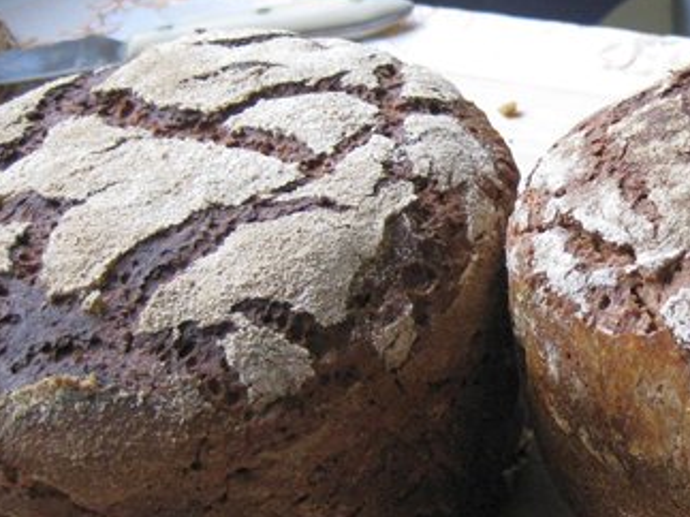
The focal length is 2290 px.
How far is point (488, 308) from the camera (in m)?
0.599
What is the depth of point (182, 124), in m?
0.623
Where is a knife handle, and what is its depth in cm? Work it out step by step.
Location: (289, 18)
Edges: (124, 37), (409, 5)
Size in the image = sqrt((409 - 124)^2 + (37 - 5)^2) = 287 px
Physical size ≈ 10.2 cm
Depth = focal length * physical size / size in the image = 2290 * 10.2 / 287 = 81.4 cm
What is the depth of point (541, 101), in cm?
78.5
